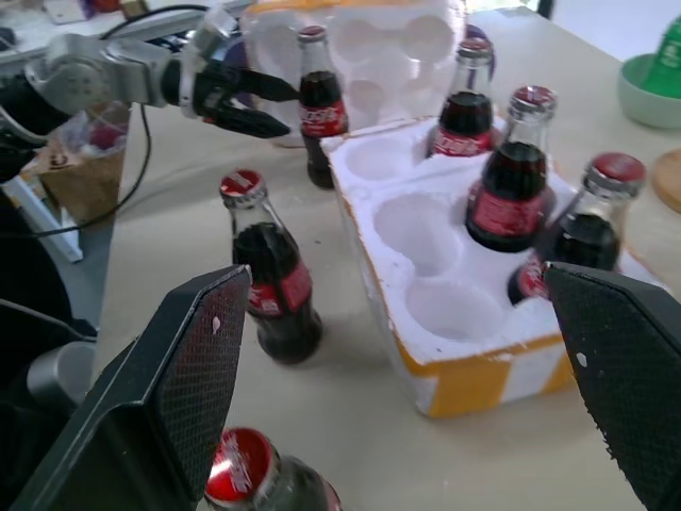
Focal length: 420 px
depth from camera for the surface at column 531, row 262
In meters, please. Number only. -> 0.274
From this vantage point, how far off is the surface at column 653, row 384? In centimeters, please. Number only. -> 6.5
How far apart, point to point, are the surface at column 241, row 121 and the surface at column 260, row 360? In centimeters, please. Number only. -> 24.5
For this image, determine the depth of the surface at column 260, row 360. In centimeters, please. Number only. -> 36.6
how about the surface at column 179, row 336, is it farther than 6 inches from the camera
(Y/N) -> N
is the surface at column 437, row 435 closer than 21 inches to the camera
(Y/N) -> Y
